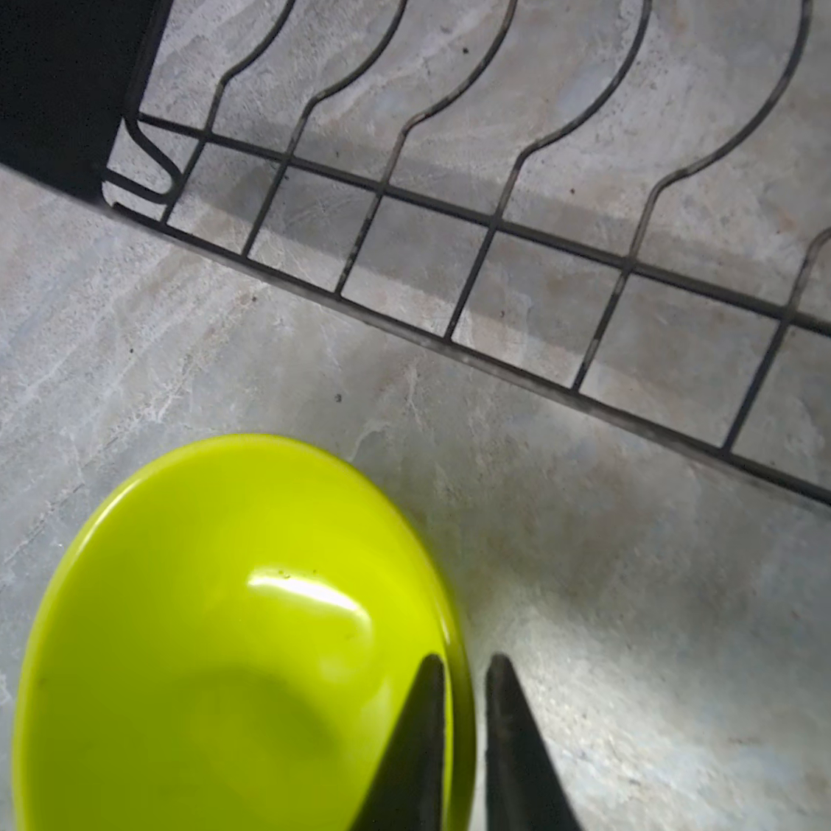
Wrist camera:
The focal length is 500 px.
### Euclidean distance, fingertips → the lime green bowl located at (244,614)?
It's 0.07 metres.

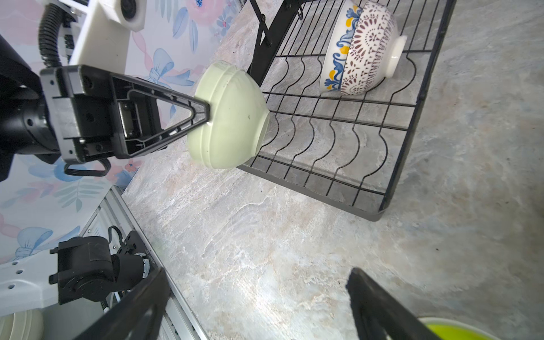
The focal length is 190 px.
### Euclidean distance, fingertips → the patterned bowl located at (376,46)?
It's 0.30 metres.

